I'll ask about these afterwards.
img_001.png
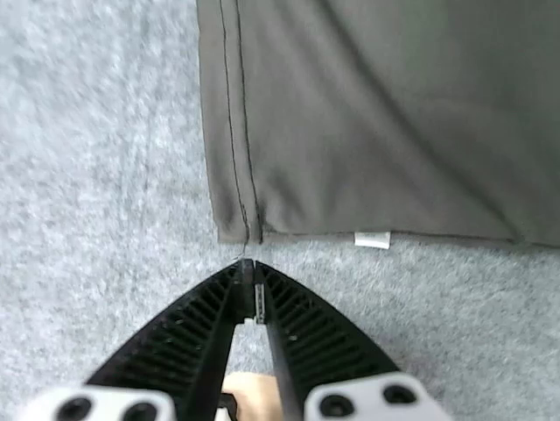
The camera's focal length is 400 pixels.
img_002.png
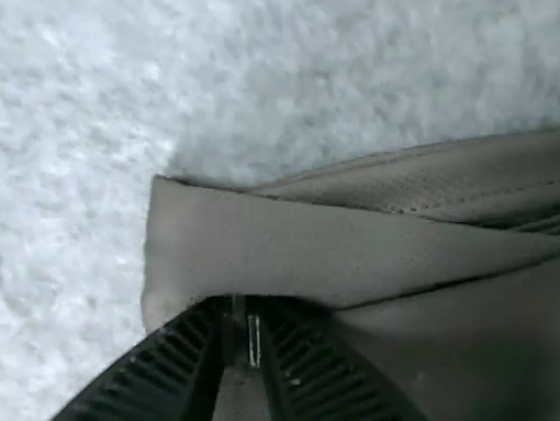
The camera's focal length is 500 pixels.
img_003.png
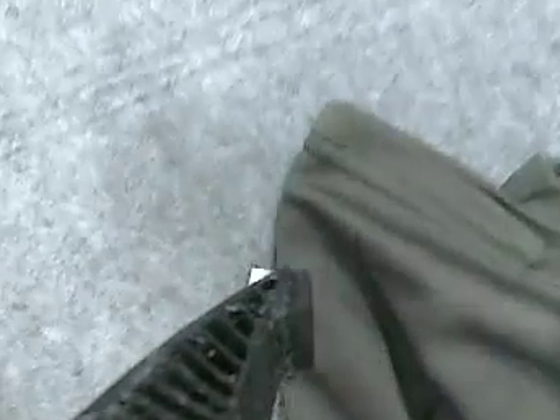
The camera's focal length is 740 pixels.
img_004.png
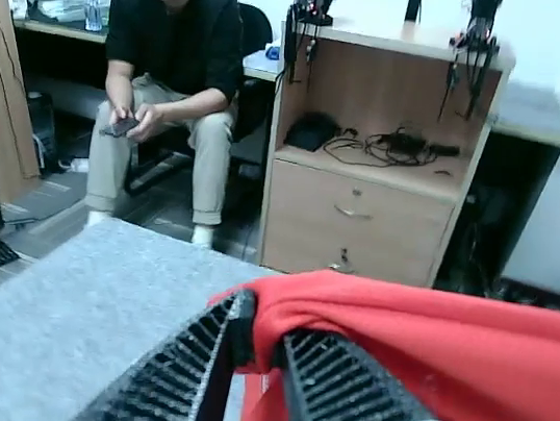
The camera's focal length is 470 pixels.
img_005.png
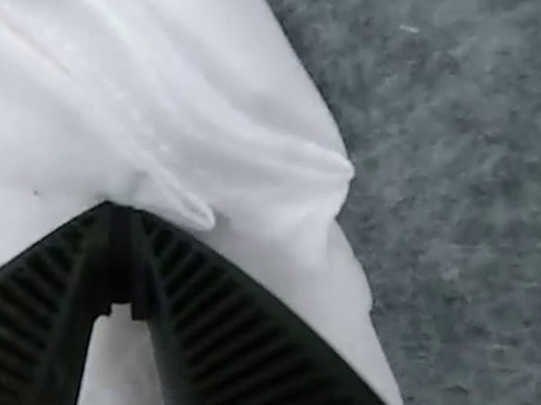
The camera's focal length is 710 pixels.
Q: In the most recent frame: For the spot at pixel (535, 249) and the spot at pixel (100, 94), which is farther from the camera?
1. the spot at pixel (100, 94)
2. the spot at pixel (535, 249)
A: 2.
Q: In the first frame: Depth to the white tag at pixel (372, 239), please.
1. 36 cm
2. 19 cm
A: 2.
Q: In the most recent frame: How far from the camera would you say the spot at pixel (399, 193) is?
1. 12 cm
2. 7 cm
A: 1.
